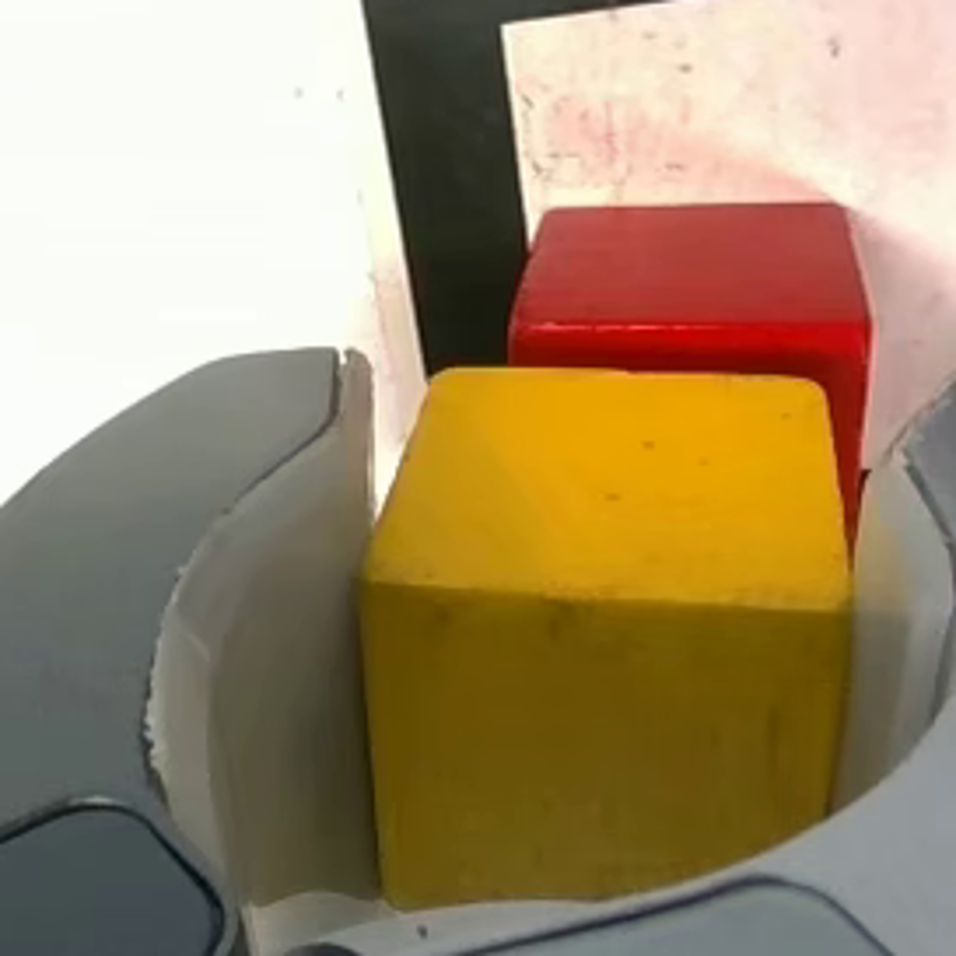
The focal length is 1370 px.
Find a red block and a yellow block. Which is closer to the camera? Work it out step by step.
Red block: at (751, 292), depth ≈ 16.0 cm
Yellow block: at (604, 583), depth ≈ 11.2 cm
Compare the depths: 11.2 < 16.0
Closer: yellow block
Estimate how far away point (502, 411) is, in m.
0.135
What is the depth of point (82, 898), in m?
0.070
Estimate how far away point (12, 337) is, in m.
0.220
